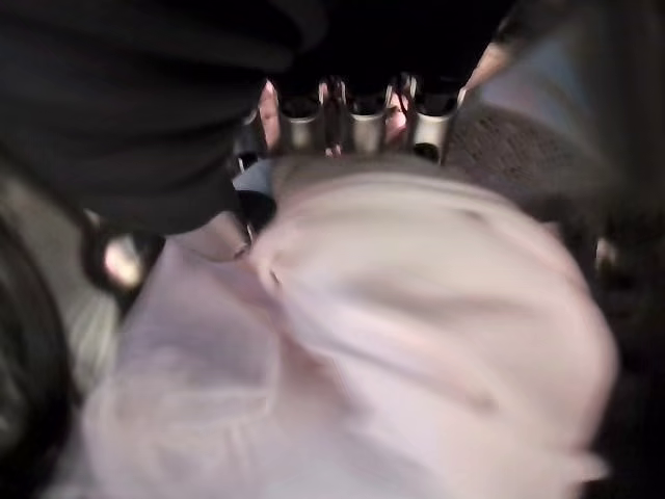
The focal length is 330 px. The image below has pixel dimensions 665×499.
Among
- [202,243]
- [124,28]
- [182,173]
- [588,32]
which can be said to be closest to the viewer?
[124,28]

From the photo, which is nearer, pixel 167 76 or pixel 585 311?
pixel 167 76

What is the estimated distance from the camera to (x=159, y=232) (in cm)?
7.4

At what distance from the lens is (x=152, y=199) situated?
6.4 centimetres

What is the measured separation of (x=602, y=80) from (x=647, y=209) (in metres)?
0.064

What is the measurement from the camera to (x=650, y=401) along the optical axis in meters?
0.130

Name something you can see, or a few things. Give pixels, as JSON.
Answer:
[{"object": "bunched pale cloth", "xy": [416, 344]}]

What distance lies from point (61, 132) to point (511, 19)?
0.195 metres

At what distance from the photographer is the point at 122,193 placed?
0.060m

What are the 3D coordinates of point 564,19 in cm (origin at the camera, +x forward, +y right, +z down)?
(14.8, 11.4, -11.3)

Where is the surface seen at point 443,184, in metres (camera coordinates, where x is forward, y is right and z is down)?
(0.099, 0.038, -0.024)

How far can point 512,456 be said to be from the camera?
0.293 ft

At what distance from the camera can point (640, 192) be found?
151mm

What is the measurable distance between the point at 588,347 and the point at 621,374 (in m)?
0.069

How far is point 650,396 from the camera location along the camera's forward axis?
0.430 ft

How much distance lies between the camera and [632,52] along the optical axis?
13.8 centimetres

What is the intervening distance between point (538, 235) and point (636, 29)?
117 millimetres
